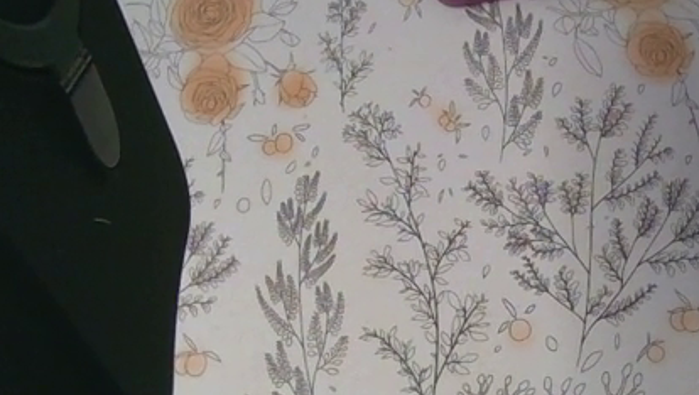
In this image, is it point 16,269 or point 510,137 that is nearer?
point 16,269

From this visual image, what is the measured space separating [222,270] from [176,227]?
0.623 ft

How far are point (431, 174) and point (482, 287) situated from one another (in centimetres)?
5.4

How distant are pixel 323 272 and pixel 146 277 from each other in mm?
197

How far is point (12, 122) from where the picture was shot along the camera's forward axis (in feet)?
0.301

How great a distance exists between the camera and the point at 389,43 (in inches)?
13.08

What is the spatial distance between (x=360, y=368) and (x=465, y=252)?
6.4 cm

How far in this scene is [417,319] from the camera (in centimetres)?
29.6

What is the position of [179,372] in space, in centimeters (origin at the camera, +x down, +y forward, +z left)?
(7.2, 31.1, 6.8)

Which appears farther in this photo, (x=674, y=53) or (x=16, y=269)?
(x=674, y=53)

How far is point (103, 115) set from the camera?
0.115m

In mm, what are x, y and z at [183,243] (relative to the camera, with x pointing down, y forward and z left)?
(8, 133, 28)

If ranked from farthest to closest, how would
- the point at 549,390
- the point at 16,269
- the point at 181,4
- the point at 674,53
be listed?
1. the point at 181,4
2. the point at 674,53
3. the point at 549,390
4. the point at 16,269

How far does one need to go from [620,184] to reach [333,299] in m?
0.130

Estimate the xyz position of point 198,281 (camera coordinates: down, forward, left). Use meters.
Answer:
(0.035, 0.320, 0.062)

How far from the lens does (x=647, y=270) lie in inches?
11.09

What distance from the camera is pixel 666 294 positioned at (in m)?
0.278

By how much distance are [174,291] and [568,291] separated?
0.202 m

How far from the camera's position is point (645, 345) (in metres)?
0.274

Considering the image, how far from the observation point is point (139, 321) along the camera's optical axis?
0.108m

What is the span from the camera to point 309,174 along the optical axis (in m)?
0.323

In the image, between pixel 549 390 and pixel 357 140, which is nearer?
pixel 549 390

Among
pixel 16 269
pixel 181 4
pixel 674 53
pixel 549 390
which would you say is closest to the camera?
pixel 16 269
